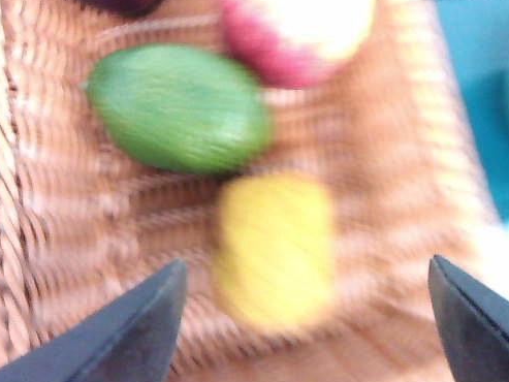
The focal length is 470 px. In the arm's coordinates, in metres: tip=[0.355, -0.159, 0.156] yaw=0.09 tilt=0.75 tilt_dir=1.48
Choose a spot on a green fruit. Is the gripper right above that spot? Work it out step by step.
Green fruit: pixel (181, 106)
Where the gripper would land: (281, 298)
Gap right in the image ≈ -0.046 m
Gap up in the image ≈ 0.079 m
Image right, in the arm's axes = (cos(yaw), sin(yaw)) = (cos(0.09), sin(0.09)) = (0.996, 0.090)
Image up, in the arm's axes = (-sin(yaw), cos(yaw)) = (-0.090, 0.996)
Move = gap right × image right + gap up × image up = -0.046 × (0.996, 0.090) + 0.079 × (-0.090, 0.996) = (-0.053, 0.075) m
New position = tip + move = (0.355, -0.159) + (-0.053, 0.075) = (0.302, -0.084) m
Distance to move = √((-0.053)² + 0.075²) = 0.092 m
Lined up (within 0.02 m)? 0.092 ≥ 0.02, so no
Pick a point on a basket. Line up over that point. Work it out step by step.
Basket: pixel (80, 220)
Where the gripper would land: (281, 298)
Gap right in the image ≈ -0.090 m
Gap up in the image ≈ 0.036 m
Image right, in the arm's axes = (cos(yaw), sin(yaw)) = (cos(0.09), sin(0.09)) = (0.996, 0.090)
Image up, in the arm's axes = (-sin(yaw), cos(yaw)) = (-0.090, 0.996)
Move = gap right × image right + gap up × image up = -0.090 × (0.996, 0.090) + 0.036 × (-0.090, 0.996) = (-0.093, 0.028) m
New position = tip + move = (0.355, -0.159) + (-0.093, 0.028) = (0.262, -0.131) m
Distance to move = √((-0.093)² + 0.028²) = 0.097 m
Lined up to begin with (within 0.02 m)? 0.097 ≥ 0.02, so no
